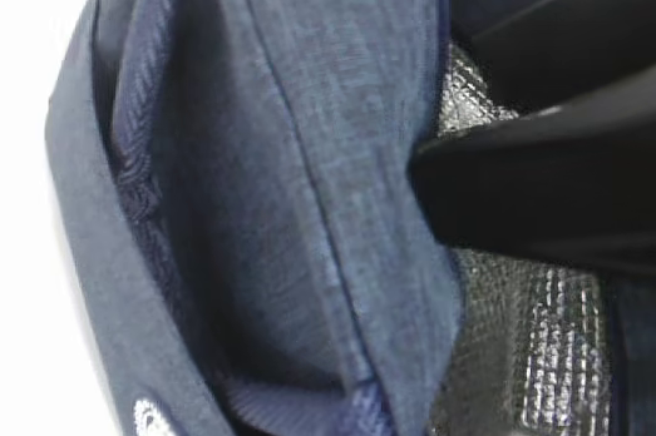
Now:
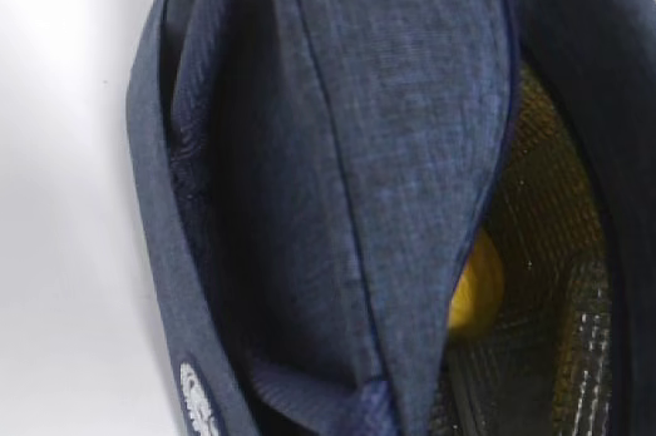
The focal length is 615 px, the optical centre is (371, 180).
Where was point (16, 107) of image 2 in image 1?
out of view
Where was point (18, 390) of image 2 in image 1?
out of view
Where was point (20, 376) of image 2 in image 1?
out of view
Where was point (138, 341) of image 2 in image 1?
[95, 375]
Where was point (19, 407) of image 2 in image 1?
out of view
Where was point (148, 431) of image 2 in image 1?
out of view
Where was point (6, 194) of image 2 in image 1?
out of view
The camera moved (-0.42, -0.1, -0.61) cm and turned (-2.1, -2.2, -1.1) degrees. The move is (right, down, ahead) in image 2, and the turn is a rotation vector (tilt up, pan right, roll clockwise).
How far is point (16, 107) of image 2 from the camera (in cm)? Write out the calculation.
In image 1: out of view, so can't triangulate
Estimated depth ≈ 29.3 cm
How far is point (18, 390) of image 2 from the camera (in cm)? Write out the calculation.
In image 1: out of view, so can't triangulate
Estimated depth ≈ 25.9 cm
